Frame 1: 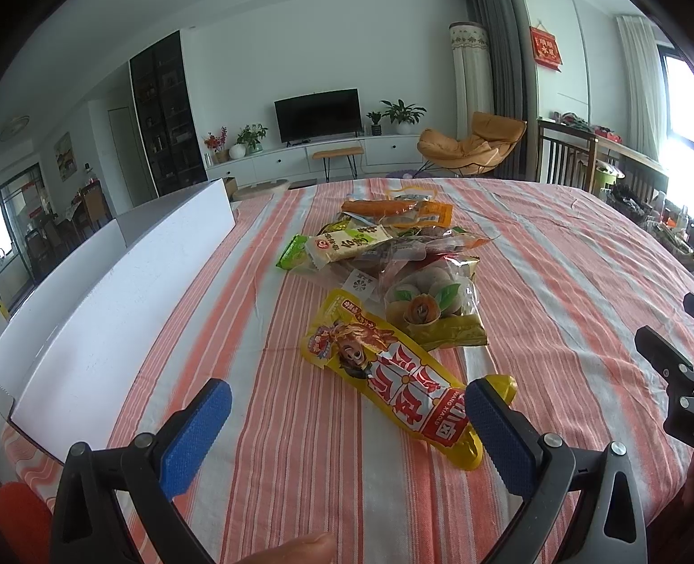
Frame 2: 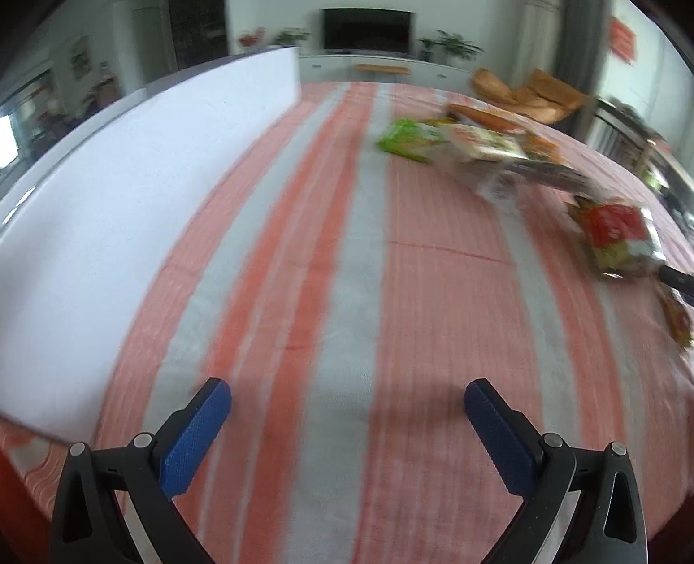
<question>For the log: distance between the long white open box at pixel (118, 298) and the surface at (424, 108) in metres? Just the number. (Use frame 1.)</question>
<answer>3.16</answer>
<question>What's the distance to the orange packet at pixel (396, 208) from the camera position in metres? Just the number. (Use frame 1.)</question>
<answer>0.40</answer>
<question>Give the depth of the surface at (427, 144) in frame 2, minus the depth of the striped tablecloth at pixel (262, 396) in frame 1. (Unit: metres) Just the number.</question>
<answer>0.05</answer>
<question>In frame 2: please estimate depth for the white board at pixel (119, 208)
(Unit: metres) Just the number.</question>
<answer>0.11</answer>
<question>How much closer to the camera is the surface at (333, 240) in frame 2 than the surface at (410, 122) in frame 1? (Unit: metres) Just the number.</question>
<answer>2.35</answer>
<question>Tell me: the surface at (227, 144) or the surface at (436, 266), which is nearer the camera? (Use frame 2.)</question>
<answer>surface at (436, 266)</answer>
